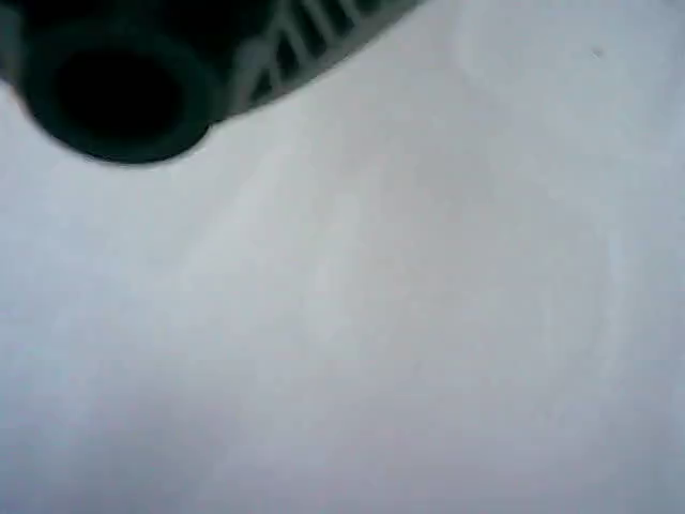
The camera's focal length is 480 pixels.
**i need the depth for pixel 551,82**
about 170 millimeters

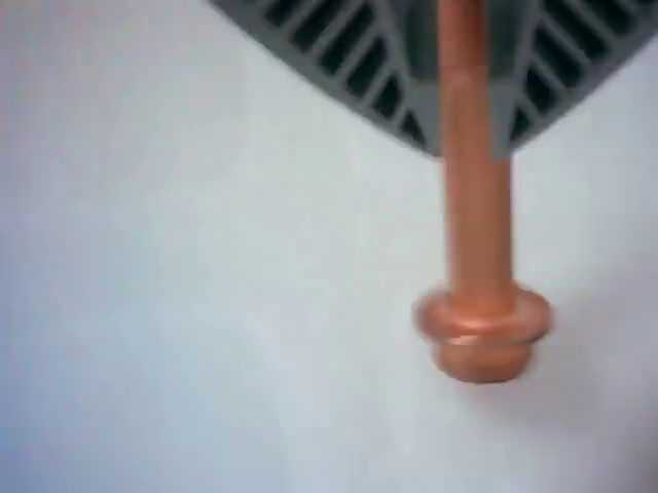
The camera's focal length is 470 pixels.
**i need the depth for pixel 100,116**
about 154 millimeters

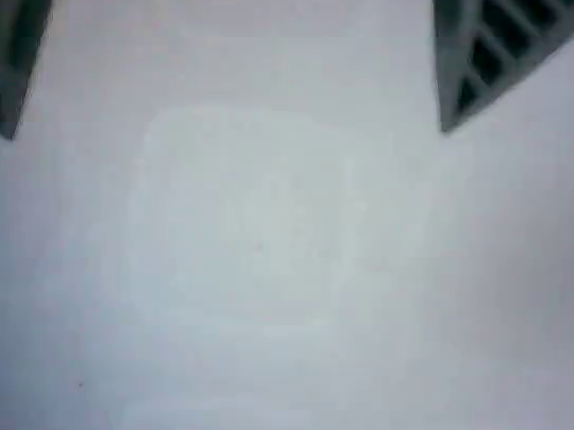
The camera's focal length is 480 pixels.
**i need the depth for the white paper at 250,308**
about 244 millimeters

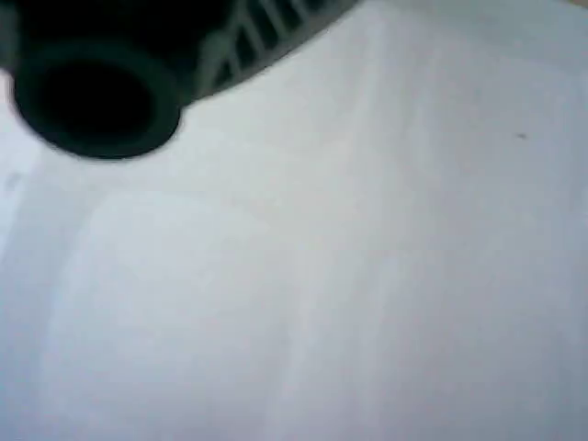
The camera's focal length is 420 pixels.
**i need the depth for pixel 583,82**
about 202 millimeters

